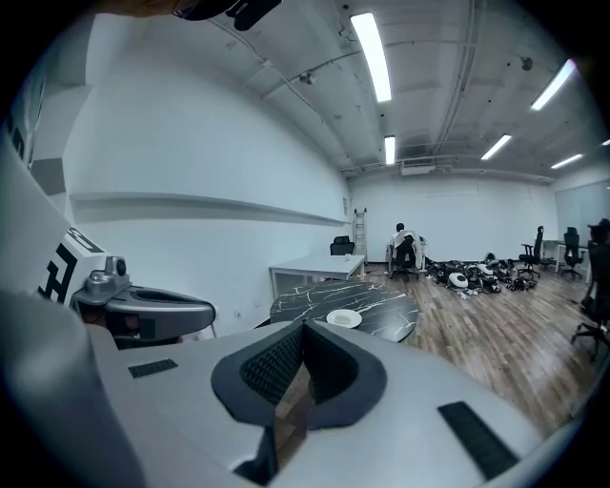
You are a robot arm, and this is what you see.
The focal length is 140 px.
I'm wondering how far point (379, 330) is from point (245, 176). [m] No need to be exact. 1.6
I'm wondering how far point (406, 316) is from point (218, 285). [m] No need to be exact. 1.4
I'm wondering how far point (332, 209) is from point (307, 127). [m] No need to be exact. 1.8
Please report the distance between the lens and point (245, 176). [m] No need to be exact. 1.3
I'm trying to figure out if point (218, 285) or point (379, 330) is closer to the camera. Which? point (379, 330)
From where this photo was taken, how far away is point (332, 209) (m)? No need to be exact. 3.3
